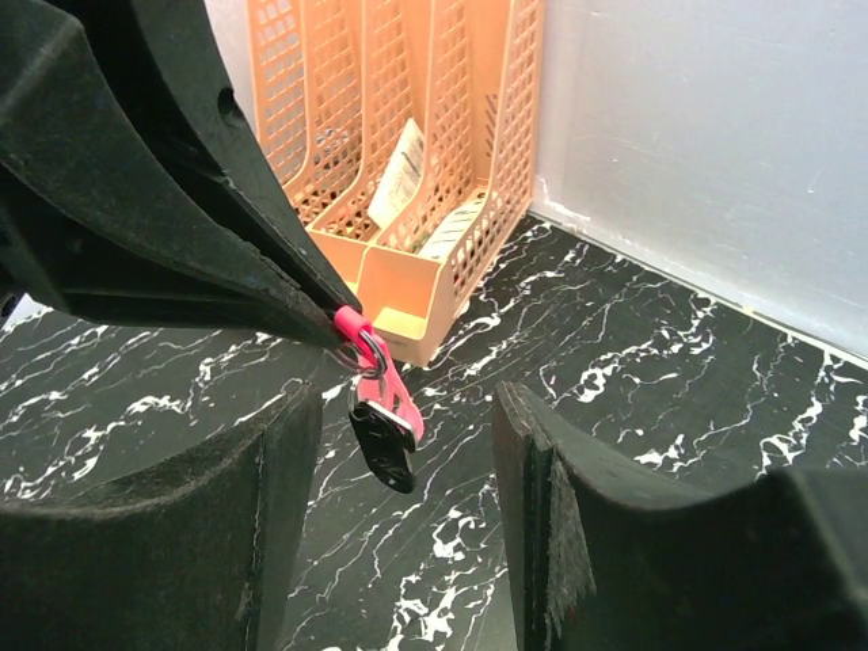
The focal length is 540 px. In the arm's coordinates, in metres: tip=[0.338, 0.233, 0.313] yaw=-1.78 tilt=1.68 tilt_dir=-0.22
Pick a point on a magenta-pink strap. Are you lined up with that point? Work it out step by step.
Magenta-pink strap: pixel (387, 392)
Going straight down, the gripper lands at: (417, 445)
Error right in the picture: about -0.009 m
Error up in the picture: about 0.013 m
Picture right, in the arm's axes = (cos(yaw), sin(yaw)) = (cos(-1.78), sin(-1.78)) = (-0.208, -0.978)
Picture up, in the arm's axes = (-sin(yaw), cos(yaw)) = (0.978, -0.208)
Move = error right * picture right + error up * picture up = -0.009 * (-0.208, -0.978) + 0.013 * (0.978, -0.208) = (0.015, 0.006) m
Goal = tip + move = (0.338, 0.233) + (0.015, 0.006) = (0.353, 0.239) m
Length of the move = sqrt(0.015^2 + 0.006^2) = 0.016 m
Lined up (within 0.02 m)? 0.016 < 0.02, so yes
